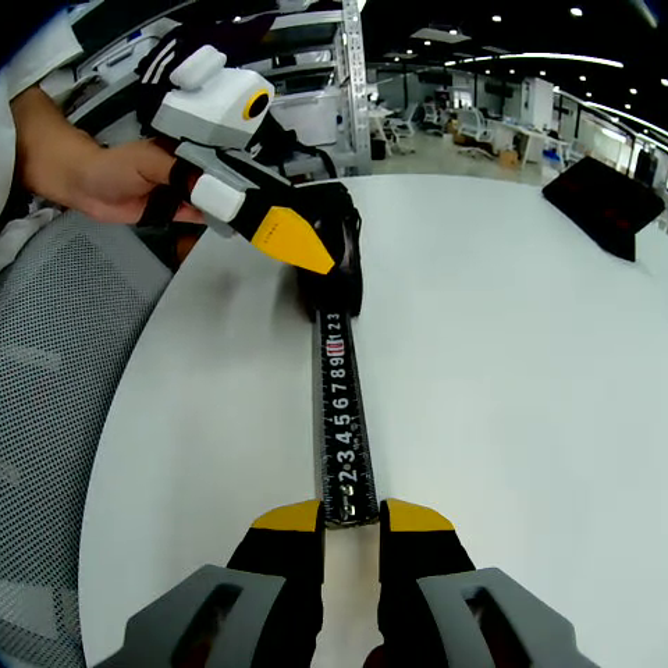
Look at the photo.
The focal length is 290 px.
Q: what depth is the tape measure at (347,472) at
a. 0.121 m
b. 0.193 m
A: a.
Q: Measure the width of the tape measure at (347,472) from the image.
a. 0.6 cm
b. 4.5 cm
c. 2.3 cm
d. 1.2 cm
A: c.
